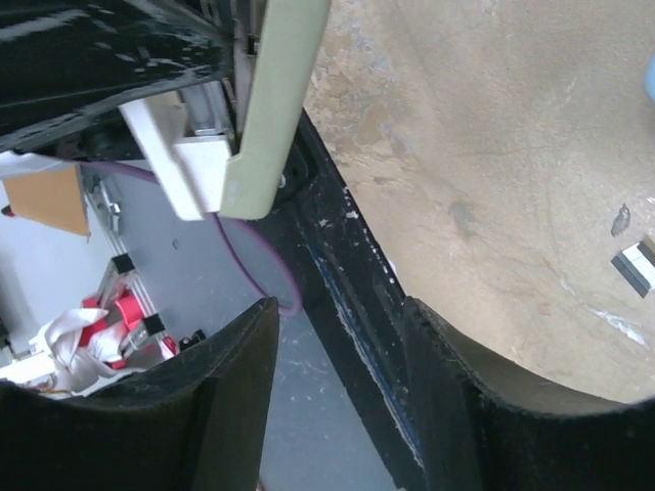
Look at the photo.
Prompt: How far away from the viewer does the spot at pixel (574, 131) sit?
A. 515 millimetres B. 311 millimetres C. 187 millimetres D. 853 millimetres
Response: C

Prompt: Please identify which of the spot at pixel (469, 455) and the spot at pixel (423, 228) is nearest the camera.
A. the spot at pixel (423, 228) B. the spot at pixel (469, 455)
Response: B

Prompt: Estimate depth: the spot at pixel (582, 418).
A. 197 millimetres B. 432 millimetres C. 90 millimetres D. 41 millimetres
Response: D

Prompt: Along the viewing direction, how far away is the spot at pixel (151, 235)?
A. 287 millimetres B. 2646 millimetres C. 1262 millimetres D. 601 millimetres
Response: D

